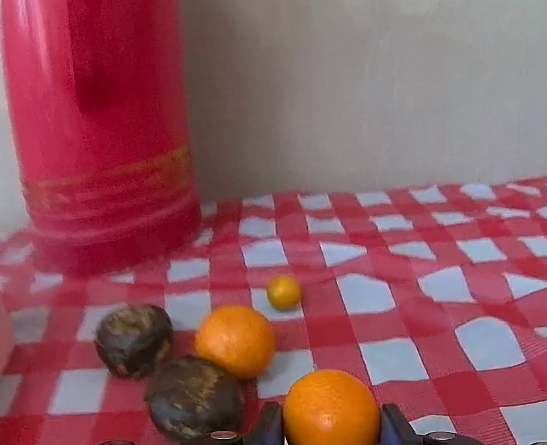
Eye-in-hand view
Query: Camera-wise, the spot at [378, 392] or the spot at [345, 336], which is closer?
Result: spot at [378, 392]
Query: Please compare the spot at [23, 421] and the spot at [253, 141] and say which is nearer to the camera.
Result: spot at [23, 421]
Query: Camera-to-spot at [279, 253] range? Answer in cm. Just the number.
Result: 35.0
